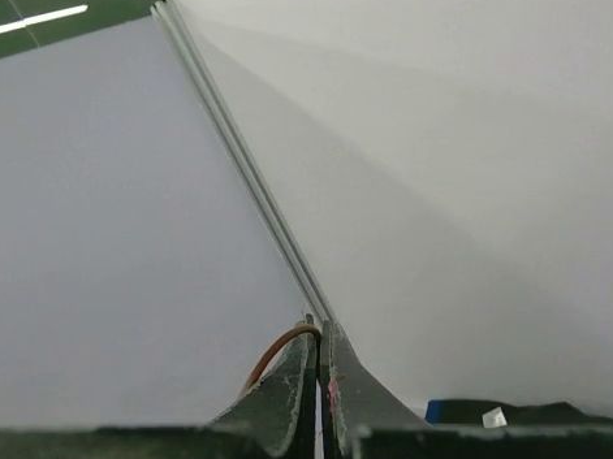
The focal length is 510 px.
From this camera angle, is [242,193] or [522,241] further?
[242,193]

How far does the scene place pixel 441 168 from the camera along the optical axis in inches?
29.52

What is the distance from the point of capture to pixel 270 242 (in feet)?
3.424

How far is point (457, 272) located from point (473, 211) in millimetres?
122

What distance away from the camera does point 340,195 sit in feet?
2.990

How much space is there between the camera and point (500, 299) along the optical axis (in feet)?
2.609

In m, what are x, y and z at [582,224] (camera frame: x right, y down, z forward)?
(0.363, -0.007, 0.652)

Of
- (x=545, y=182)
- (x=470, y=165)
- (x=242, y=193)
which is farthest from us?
(x=242, y=193)

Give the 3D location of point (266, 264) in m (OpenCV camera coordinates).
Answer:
(-0.080, 0.072, 1.030)

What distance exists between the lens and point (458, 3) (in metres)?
0.623

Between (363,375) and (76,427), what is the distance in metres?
0.799

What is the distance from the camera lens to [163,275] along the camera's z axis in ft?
2.897

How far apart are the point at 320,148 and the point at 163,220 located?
0.983 feet

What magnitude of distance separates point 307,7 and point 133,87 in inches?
13.16

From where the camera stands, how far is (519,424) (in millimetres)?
732

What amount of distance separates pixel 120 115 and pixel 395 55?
0.462 meters

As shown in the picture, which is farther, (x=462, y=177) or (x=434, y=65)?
(x=462, y=177)

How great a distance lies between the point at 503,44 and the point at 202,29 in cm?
53.8

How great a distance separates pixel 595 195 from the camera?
2.050ft

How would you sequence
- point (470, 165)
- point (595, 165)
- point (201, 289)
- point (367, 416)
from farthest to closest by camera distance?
point (201, 289), point (470, 165), point (595, 165), point (367, 416)

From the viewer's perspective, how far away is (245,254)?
100.1cm

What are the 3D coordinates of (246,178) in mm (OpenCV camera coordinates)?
(-116, -98, 1008)
